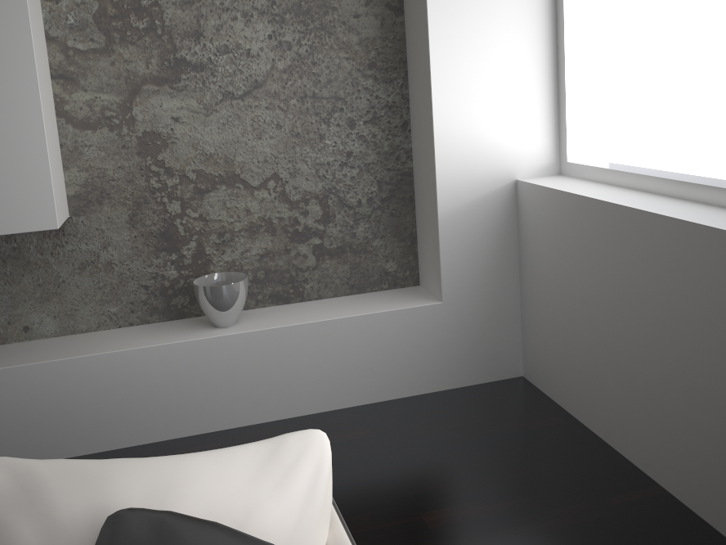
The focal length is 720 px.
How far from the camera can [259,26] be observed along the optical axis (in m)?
2.85

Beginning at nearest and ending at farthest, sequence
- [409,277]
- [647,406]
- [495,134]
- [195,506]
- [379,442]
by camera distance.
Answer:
1. [195,506]
2. [647,406]
3. [379,442]
4. [495,134]
5. [409,277]

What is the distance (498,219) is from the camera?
9.90ft

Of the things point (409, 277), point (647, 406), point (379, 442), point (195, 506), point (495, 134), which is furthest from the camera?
point (409, 277)

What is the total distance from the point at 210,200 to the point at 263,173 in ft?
0.81

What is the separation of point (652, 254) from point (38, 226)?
6.80ft

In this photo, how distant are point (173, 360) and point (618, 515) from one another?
164 centimetres

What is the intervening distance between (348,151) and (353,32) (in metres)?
0.51

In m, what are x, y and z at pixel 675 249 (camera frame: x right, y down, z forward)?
(0.90, -0.07, 2.09)

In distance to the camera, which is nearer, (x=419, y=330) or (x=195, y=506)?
(x=195, y=506)

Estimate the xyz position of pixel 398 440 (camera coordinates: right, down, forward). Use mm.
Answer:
(131, 617, 2744)

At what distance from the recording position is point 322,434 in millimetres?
1140

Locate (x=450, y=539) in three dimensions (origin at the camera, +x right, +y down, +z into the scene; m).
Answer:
(0.25, 0.76, 2.17)

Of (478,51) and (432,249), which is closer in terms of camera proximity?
(478,51)

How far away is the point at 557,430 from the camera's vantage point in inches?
108

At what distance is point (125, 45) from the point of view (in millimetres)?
2740

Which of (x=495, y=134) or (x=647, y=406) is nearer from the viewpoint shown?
(x=647, y=406)

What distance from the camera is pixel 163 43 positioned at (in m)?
2.77

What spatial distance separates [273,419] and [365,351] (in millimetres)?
455

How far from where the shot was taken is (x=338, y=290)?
321 cm

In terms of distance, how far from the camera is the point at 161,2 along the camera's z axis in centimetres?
274

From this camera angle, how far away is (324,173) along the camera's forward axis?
121 inches

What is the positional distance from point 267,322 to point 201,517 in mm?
1957
